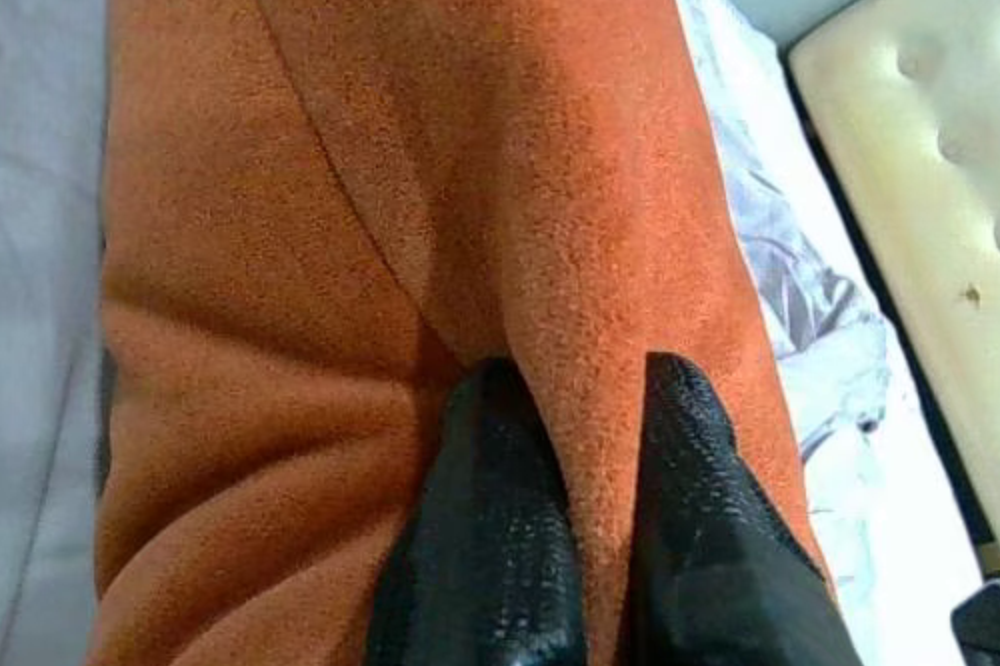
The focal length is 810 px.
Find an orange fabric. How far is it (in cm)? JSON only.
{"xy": [411, 153], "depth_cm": 9.9}
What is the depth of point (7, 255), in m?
0.168
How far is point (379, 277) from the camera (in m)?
0.102
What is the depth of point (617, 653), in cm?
6.3
